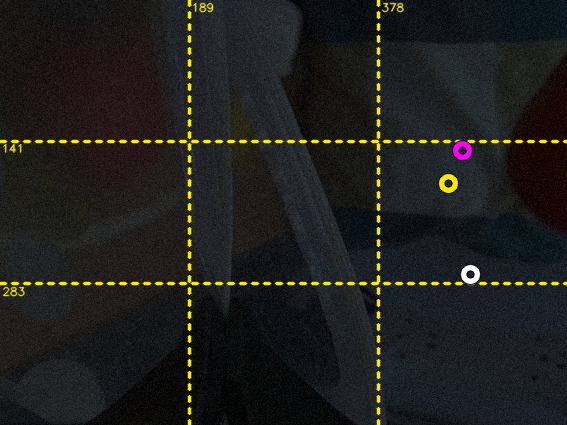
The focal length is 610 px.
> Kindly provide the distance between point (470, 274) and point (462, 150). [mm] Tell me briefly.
roughly 224 millimetres
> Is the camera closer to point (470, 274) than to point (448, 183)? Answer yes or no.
No.
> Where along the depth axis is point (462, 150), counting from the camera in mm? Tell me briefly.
Roughly 680 millimetres from the viewpoint.
